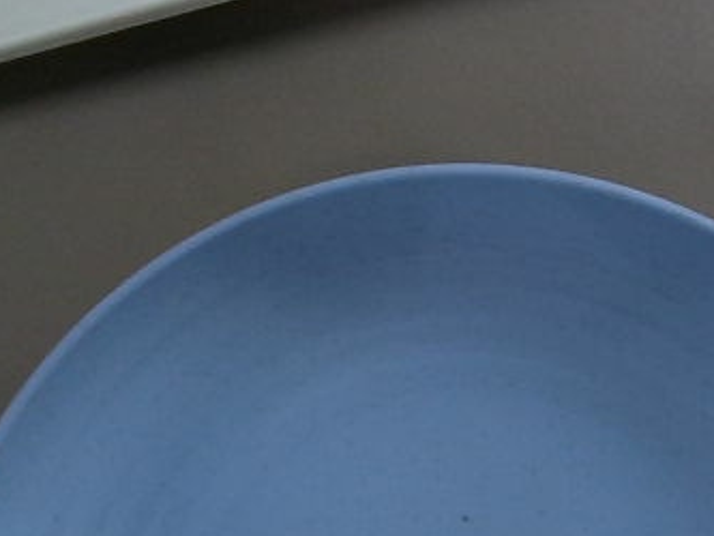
(1) Roughly how far is the bare plate at pixel <479, 519> from point <41, 140> in the actual scene (metres)?
Solution: ~0.143 m
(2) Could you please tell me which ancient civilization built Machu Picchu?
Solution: Machu Picchu was built by the Inca in the 15th century.
(3) Relative to the camera, is point <704, 470> nearer than point <367, 168>? Reply YES or NO.
Solution: YES
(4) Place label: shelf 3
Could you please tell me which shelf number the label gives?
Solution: Shelf 3
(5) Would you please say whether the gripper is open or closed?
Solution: The gripper isn't visible.
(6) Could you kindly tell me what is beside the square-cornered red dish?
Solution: The dish in view is actually blue with a curved rim, and a pale, straight-edged object is near it.
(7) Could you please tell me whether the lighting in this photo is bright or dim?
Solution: The lighting is rather dim.
(8) the depth at the bare plate at pixel <479, 519> (metres)?
Solution: ~0.216 m
